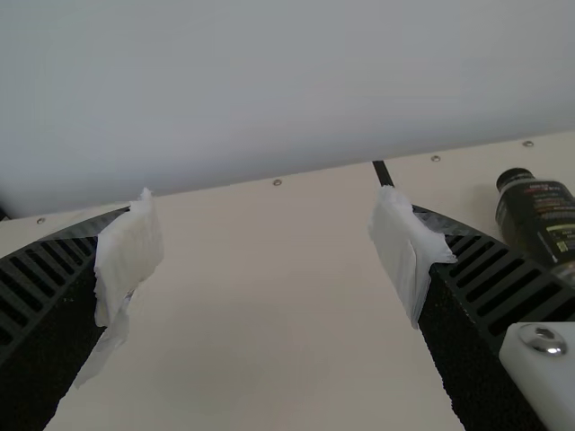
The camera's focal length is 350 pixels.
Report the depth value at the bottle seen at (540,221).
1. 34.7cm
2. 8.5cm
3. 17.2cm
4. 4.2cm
1. 34.7cm
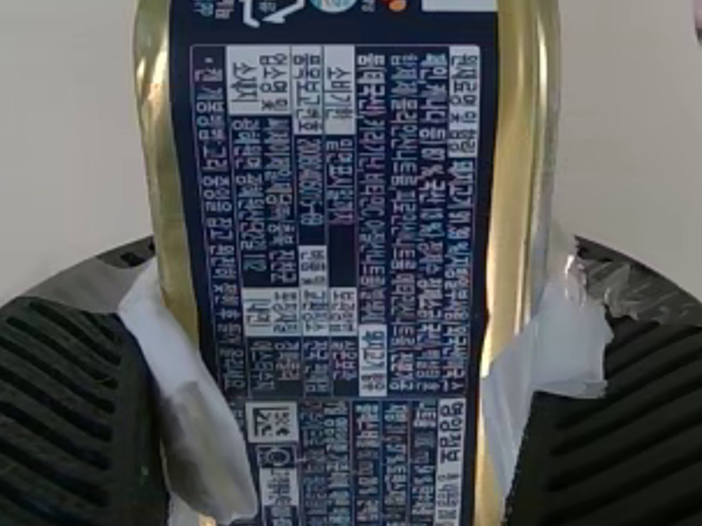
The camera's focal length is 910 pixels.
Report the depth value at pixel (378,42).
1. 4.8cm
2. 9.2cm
2. 9.2cm
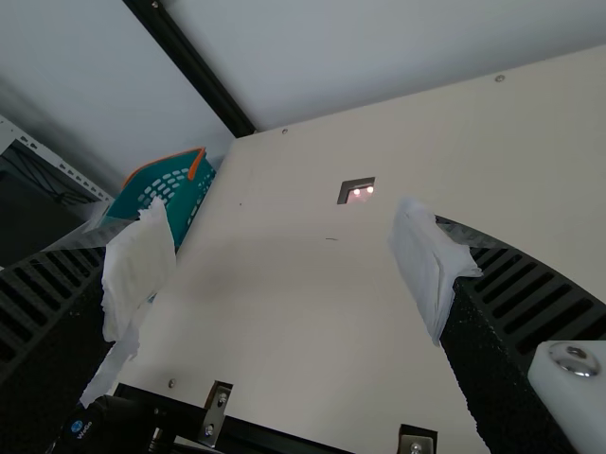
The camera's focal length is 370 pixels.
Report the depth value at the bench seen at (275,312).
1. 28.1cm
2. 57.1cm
2. 57.1cm
